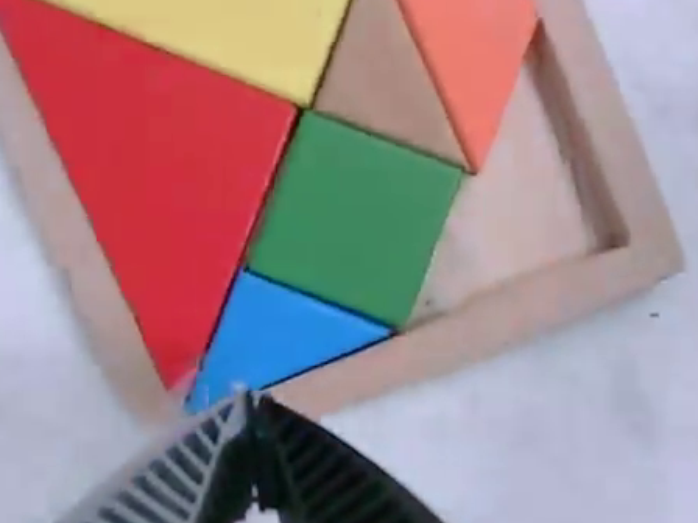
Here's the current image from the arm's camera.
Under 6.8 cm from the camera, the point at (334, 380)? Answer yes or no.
No
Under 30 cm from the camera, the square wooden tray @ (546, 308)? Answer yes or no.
Yes
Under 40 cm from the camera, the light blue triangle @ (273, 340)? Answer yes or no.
Yes
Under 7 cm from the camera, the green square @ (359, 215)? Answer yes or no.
No
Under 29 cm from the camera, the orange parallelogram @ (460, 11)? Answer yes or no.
Yes
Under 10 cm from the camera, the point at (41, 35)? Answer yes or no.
No
